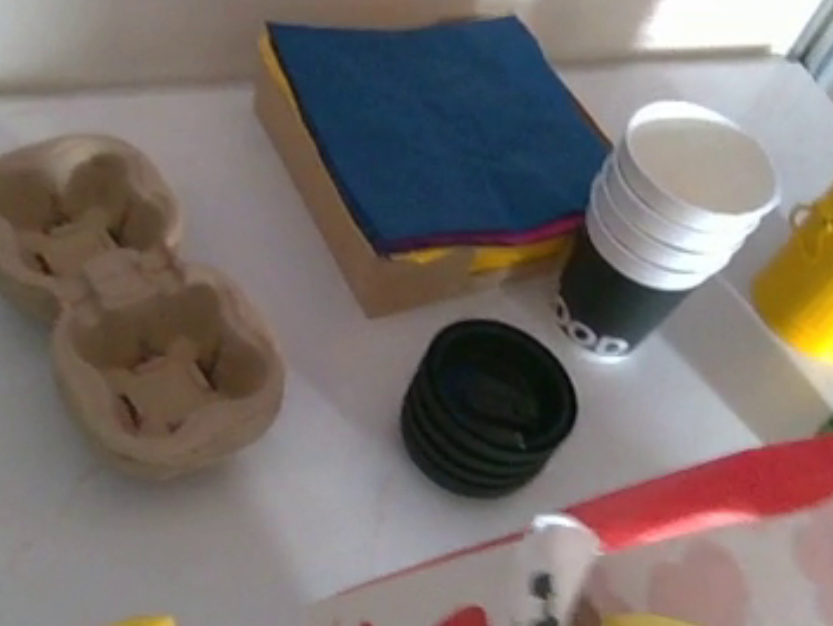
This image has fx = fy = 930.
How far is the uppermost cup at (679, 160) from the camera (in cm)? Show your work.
Physical span ~ 8.7 cm
Edges: (625, 133), (773, 207)
Span in pixels = sqrt((773 - 625)**2 + (207 - 133)**2) = 165 px
Depth = focal length * physical span / span in pixels = 930 * 8.7 / 165 = 49.0 cm
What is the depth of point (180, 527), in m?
0.484
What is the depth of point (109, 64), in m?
0.684
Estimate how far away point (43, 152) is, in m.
0.526
